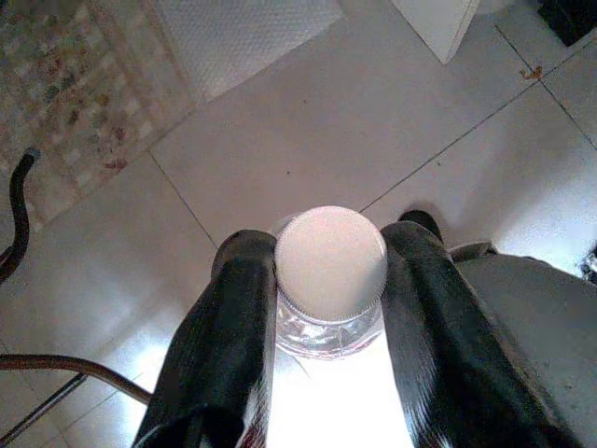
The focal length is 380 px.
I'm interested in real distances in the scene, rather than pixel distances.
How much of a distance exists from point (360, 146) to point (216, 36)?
0.319 m

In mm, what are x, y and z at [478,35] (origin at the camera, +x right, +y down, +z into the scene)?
(269, -289, 577)

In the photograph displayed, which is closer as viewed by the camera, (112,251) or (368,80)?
(368,80)

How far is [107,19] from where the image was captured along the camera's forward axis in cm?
70.9

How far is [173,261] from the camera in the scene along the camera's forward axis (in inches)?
28.56

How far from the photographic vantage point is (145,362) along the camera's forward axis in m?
0.761

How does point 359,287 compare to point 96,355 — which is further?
point 96,355

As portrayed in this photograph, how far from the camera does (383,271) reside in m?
0.088

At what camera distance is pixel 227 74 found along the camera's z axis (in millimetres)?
660

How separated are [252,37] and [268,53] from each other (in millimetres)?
40

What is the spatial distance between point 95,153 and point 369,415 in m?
0.719

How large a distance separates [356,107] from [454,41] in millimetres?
172

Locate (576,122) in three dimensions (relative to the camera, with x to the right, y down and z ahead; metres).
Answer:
(0.408, -0.151, 0.561)

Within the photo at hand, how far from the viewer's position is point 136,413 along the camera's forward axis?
78.6 cm

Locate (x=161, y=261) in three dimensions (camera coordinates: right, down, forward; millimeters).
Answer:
(-276, 75, 732)

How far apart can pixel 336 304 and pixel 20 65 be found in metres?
0.968

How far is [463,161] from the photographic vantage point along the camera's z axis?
1.945ft

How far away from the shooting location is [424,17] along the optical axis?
52.4 cm

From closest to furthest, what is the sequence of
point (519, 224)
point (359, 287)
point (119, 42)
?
point (359, 287), point (519, 224), point (119, 42)

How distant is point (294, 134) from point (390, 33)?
22.2 centimetres

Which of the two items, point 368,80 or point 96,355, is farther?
point 96,355

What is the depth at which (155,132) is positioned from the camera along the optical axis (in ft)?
2.327

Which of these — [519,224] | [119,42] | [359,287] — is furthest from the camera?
[119,42]
